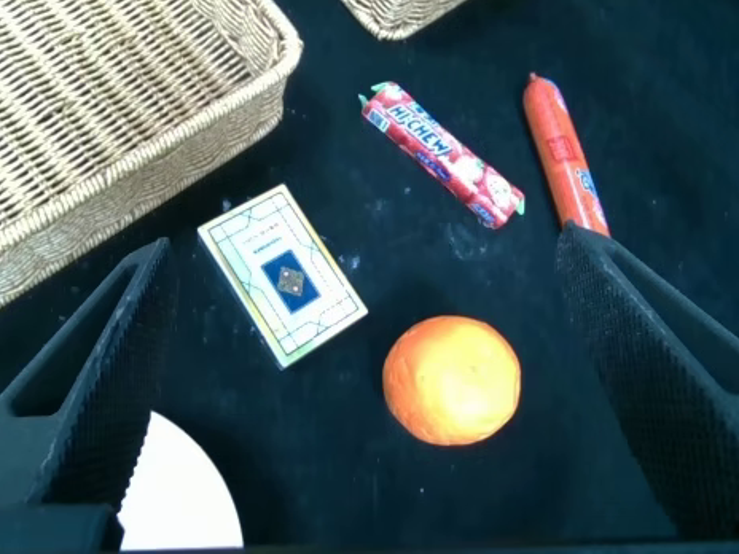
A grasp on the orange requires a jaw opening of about 7.0 centimeters.
